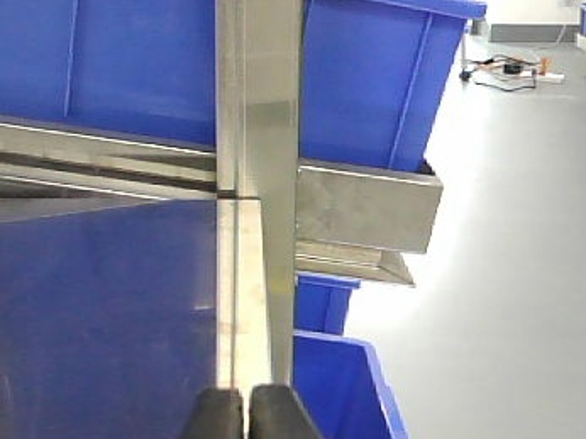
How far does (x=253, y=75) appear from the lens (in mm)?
635

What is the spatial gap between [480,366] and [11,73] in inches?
58.50

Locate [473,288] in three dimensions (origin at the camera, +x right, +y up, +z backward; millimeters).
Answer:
(493, -191, -2325)

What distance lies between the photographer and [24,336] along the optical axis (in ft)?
1.498

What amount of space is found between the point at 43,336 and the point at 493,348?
171.2cm

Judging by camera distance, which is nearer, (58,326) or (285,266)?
(58,326)

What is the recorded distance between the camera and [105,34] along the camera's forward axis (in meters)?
0.705

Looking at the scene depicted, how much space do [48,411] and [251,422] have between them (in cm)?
31.6

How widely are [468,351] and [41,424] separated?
1732 millimetres

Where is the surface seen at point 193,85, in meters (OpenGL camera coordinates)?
(-0.086, 0.117, -0.727)

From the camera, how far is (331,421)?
4.304 ft

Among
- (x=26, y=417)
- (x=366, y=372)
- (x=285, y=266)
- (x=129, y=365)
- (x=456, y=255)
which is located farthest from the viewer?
(x=456, y=255)

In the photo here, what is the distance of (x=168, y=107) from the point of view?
2.406 feet

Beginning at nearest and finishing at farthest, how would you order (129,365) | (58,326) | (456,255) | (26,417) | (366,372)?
(26,417)
(129,365)
(58,326)
(366,372)
(456,255)

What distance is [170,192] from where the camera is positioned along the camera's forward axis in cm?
68.6

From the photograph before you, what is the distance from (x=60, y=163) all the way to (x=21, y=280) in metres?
0.202

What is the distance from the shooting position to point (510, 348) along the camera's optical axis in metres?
2.037

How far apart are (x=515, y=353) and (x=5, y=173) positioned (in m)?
1.582

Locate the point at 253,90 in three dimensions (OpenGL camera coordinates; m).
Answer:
(-0.030, 0.098, -0.640)

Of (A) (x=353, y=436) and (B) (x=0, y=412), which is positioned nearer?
(B) (x=0, y=412)

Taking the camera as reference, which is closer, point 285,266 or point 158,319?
point 158,319

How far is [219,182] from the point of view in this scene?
66.9 cm

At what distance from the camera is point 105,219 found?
616 mm
